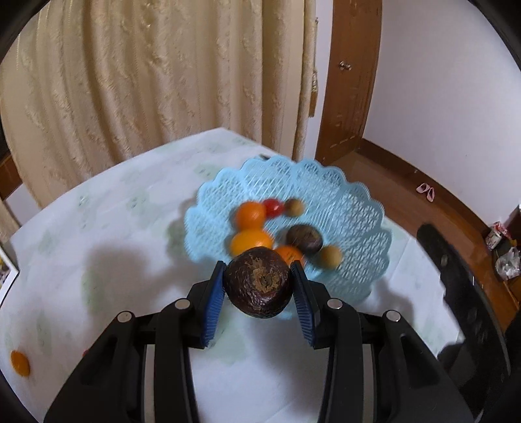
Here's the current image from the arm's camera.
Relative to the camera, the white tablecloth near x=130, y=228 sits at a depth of 24.7 cm.
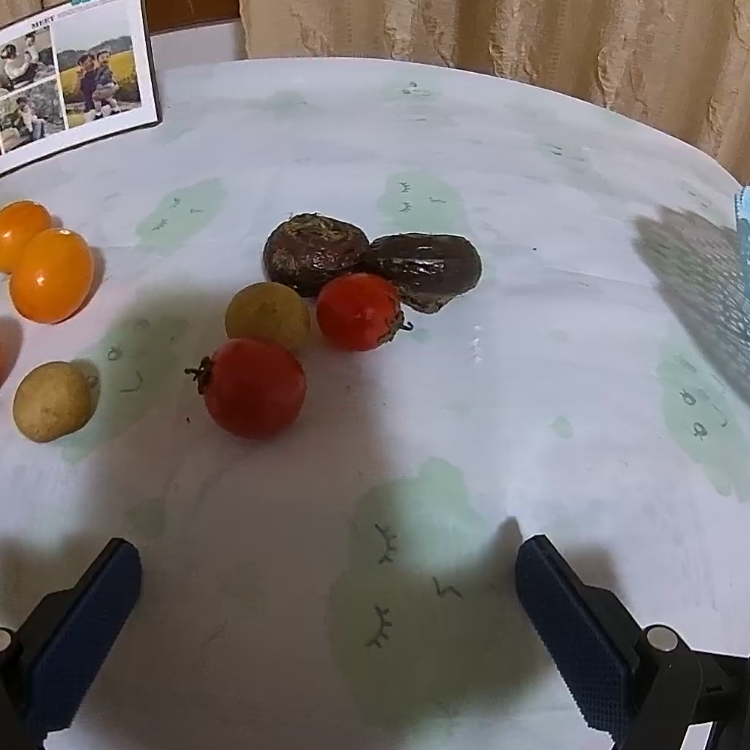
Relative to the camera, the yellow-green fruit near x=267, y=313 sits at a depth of 14.0 cm.
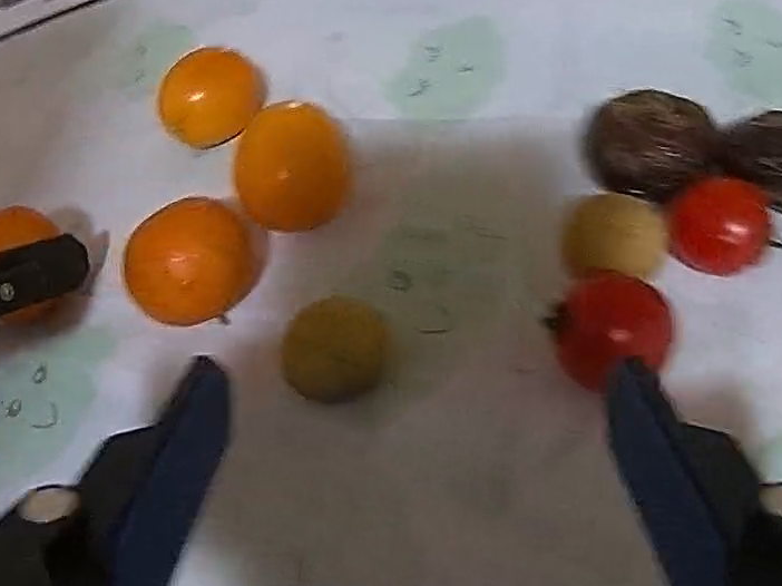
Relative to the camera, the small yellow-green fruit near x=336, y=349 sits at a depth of 16.0 cm.
